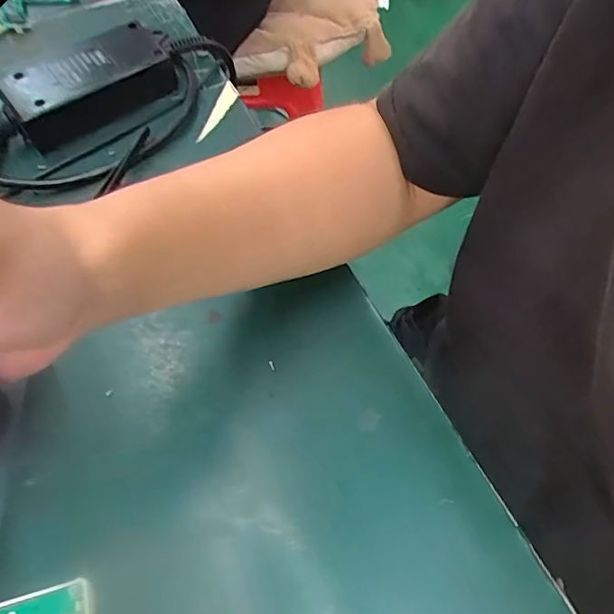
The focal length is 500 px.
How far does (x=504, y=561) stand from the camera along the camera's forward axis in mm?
258

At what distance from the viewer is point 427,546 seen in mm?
267

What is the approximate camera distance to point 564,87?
22.3 cm

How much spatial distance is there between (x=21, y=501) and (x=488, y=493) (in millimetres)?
250

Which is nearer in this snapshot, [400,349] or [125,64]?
[400,349]

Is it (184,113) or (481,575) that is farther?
(184,113)

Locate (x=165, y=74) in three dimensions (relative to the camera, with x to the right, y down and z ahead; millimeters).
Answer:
(-107, -176, 395)

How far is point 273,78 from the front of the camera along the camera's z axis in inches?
32.73

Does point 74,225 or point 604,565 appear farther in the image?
point 604,565

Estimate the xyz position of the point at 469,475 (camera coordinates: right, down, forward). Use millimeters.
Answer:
(92, 95, 276)

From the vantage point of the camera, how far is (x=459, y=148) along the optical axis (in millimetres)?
279

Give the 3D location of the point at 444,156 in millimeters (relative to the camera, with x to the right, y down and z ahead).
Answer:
(78, -85, 286)

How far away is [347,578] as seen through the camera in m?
0.26

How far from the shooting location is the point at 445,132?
0.28 meters

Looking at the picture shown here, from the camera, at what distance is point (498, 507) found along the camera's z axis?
26.9cm

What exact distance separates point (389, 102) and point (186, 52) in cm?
19.9

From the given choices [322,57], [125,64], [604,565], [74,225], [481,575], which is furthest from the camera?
[322,57]

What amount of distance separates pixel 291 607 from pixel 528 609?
12.1cm

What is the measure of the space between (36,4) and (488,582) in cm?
55.5

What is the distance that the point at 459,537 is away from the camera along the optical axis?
0.877 feet

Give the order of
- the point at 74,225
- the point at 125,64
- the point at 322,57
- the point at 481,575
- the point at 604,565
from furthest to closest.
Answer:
the point at 322,57
the point at 125,64
the point at 604,565
the point at 481,575
the point at 74,225

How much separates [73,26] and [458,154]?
1.180 feet

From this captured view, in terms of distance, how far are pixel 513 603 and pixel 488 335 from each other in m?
0.15
